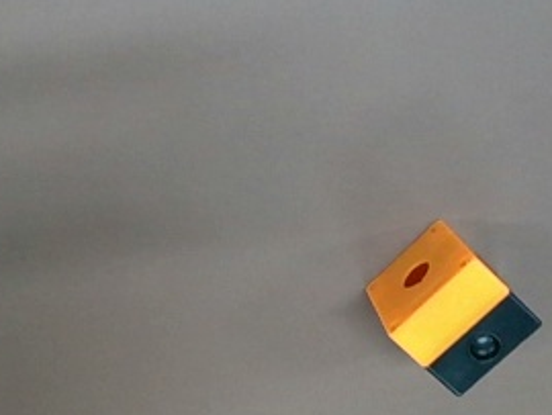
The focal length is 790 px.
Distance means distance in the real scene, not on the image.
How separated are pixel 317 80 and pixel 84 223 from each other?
0.180m

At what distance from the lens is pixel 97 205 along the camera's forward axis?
1.702ft

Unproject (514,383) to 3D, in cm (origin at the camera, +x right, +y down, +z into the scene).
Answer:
(17.1, 12.7, 59.1)

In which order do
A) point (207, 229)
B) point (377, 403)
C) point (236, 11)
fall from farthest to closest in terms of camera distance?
point (377, 403)
point (207, 229)
point (236, 11)

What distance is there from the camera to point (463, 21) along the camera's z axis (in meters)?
0.504

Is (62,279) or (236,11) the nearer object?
(236,11)

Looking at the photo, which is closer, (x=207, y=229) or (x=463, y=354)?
(x=463, y=354)

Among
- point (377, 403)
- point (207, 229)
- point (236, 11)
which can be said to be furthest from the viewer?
point (377, 403)

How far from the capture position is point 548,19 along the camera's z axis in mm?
509

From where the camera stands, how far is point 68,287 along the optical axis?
0.535 m

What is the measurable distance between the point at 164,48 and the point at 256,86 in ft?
0.207

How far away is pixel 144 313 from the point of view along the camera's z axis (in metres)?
0.546

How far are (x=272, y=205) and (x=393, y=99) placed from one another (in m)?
0.104

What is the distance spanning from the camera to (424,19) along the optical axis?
0.501 metres

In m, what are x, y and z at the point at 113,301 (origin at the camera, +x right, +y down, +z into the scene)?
(-0.113, 0.065, 0.541)

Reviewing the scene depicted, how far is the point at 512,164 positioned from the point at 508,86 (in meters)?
0.052

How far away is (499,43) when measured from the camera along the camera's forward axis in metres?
0.511

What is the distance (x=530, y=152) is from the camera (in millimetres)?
536

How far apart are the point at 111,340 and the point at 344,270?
17.0 cm

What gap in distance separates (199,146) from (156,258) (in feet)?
0.275

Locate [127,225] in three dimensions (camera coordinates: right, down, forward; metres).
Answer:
(-0.100, 0.012, 0.525)

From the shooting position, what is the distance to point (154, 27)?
19.15 inches

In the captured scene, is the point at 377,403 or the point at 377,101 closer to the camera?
the point at 377,101
